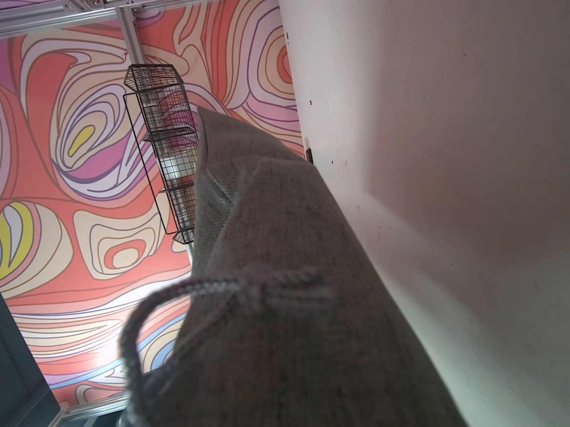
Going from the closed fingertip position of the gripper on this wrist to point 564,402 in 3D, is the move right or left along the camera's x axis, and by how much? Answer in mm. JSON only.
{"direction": "right", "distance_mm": 135}

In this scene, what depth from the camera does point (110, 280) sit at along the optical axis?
72.2 centimetres

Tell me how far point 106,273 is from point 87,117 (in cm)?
41.4

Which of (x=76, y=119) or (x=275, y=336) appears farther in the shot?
(x=76, y=119)

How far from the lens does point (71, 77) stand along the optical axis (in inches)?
24.45

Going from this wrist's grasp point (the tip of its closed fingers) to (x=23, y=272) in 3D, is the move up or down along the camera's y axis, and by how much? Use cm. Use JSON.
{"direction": "down", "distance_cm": 10.8}

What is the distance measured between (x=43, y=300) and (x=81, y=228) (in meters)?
0.243

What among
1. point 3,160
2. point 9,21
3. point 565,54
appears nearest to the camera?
point 565,54

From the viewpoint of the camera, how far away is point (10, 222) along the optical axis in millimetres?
665

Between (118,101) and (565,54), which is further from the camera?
(118,101)

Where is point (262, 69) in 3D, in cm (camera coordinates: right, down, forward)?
(-6.1, -36.8, 65.4)

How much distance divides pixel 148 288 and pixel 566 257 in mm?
860

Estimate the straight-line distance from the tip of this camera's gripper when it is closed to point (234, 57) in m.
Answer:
0.718

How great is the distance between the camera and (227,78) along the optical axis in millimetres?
653

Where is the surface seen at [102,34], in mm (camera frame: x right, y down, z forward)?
(-466, -427, 610)

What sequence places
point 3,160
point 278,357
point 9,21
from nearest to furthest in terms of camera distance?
point 278,357 < point 9,21 < point 3,160

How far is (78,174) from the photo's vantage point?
66.2cm

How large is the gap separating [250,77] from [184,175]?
12.32 inches

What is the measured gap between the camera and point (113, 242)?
0.702 metres

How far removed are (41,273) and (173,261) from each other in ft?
1.220

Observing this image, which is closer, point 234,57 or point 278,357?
point 278,357

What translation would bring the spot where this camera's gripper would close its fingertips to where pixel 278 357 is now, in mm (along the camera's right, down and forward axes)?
(-3, -14, -31)

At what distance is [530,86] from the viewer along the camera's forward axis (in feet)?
0.330

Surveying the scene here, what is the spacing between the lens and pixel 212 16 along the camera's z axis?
0.622m

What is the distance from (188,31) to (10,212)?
2.206 ft

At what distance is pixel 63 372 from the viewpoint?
76.1cm

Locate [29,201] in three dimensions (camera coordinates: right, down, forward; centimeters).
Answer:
(-70.4, -3.0, 66.1)
